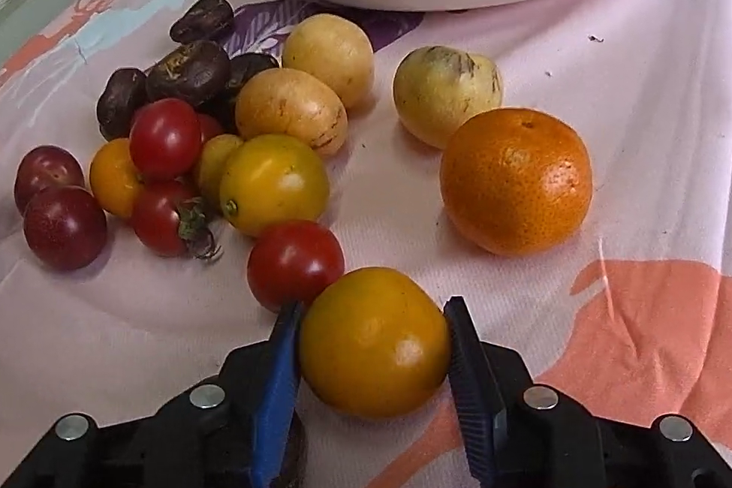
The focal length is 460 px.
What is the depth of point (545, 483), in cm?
5.5
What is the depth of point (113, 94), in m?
0.208
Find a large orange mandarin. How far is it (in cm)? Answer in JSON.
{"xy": [516, 185], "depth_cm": 12.1}
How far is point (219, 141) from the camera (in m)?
0.169
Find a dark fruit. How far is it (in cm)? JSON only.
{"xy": [62, 221], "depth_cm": 15.9}
